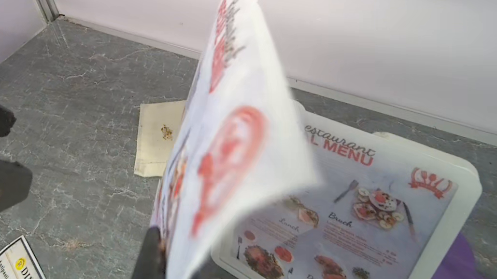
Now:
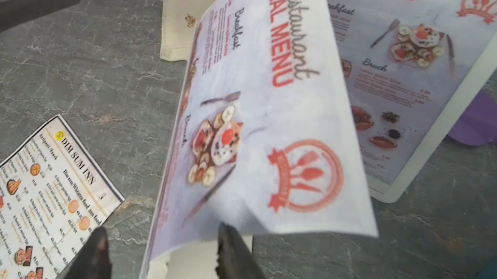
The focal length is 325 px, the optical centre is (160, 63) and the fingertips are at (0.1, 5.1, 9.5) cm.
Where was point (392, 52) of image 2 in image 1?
[355, 210]
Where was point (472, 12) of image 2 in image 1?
[422, 186]
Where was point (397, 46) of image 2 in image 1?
[359, 205]
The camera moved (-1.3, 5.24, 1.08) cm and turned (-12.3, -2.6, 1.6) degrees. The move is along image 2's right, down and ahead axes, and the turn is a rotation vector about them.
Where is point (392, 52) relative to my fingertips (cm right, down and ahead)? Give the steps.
In image 1: (355, 210)
Lens distortion: small, but non-square pixels can throw off triangulation
Depth by eye ≈ 23.4 cm
Right of the camera = (x − centre x) × depth ÷ focal length = (392 − 160) × 23.4 ÷ 325 = 16.7 cm
Down from the camera = (y − centre y) × depth ÷ focal length = (52 − 63) × 23.4 ÷ 325 = -0.8 cm
Offset = (right, down, depth) − fingertips = (16.7, -0.8, 23.4) − (0.1, 5.1, 9.5) = (16.6, -5.9, 13.9) cm
If I closed now, would that point be between the fingertips? no
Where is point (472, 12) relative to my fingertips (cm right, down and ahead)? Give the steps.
In image 1: (422, 186)
Lens distortion: small, but non-square pixels can throw off triangulation
Depth by eye ≈ 19.6 cm
Right of the camera ≈ 18.8 cm
Down from the camera ≈ -2.8 cm
Offset = (right, down, depth) − fingertips = (18.8, -2.8, 19.6) − (0.1, 5.1, 9.5) = (18.7, -7.9, 10.1) cm
If I closed now, would that point be between the fingertips? no
